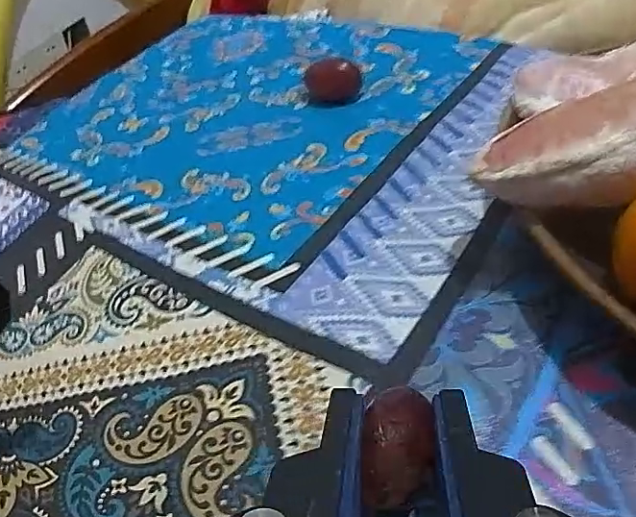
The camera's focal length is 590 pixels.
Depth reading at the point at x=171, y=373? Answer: Approximately 15.9 centimeters.
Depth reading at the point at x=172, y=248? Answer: Approximately 19.7 centimeters.
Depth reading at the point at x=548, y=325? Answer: Approximately 14.7 centimeters.
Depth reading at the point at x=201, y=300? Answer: Approximately 17.7 centimeters.
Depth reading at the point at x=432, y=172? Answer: Approximately 20.4 centimeters.
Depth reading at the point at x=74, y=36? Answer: Approximately 120.7 centimeters.
